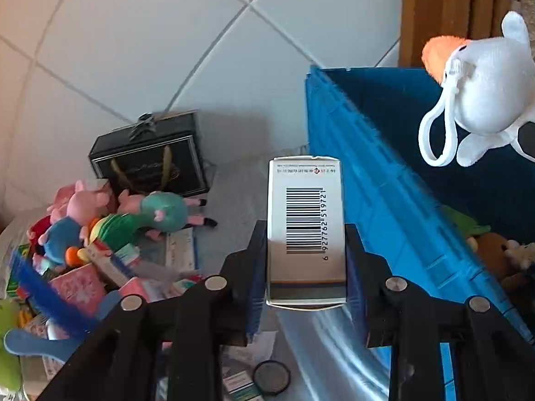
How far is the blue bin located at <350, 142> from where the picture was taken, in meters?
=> It's roughly 0.326 m from the lens.
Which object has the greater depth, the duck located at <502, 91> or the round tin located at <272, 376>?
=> The round tin is the more distant one.
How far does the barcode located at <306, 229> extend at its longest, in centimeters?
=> It's 2.5 cm long.
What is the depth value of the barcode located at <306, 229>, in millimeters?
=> Approximately 104 mm.
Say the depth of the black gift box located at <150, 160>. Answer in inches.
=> The camera is 22.7 in from the black gift box located at <150, 160>.
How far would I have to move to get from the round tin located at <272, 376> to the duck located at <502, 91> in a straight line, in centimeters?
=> I'd say 41.5 cm.
